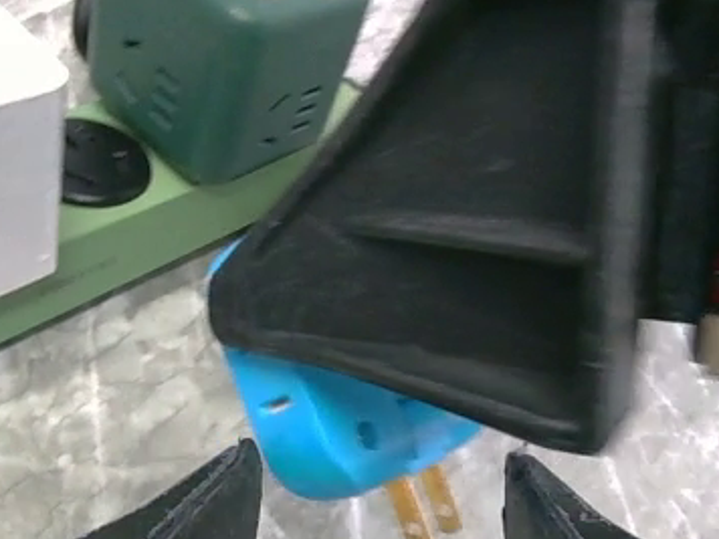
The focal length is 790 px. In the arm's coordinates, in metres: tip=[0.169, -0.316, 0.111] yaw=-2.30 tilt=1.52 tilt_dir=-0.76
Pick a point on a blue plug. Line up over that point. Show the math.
Blue plug: at (336, 437)
Where the gripper would land: (380, 466)
Error right in the image ≈ -0.011 m
Error up in the image ≈ 0.002 m
Image right, in the arm's axes = (cos(yaw), sin(yaw)) = (cos(-2.30), sin(-2.30)) = (-0.666, -0.746)
Image up, in the arm's axes = (-sin(yaw), cos(yaw)) = (0.746, -0.666)
Move = error right * image right + error up * image up = -0.011 * (-0.666, -0.746) + 0.002 * (0.746, -0.666) = (0.009, 0.007) m
Target = tip + move = (0.169, -0.316) + (0.009, 0.007) = (0.178, -0.309) m
Distance to move = sqrt(0.009^2 + 0.007^2) = 0.011 m
Lined up before moving (within 0.02 m)? 0.011 < 0.02, so yes
